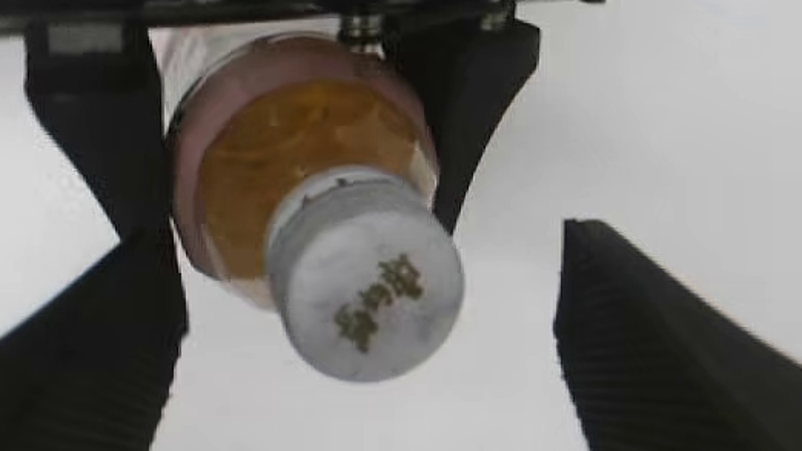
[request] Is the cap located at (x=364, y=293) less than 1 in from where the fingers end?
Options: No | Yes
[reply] Yes
